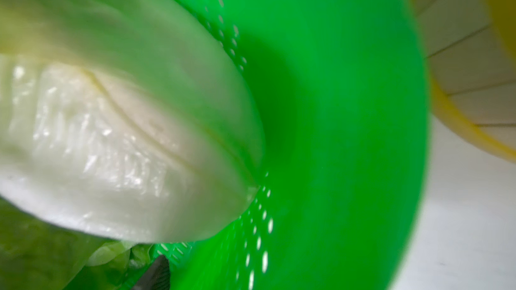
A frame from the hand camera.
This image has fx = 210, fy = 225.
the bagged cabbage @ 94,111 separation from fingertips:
8.0 cm
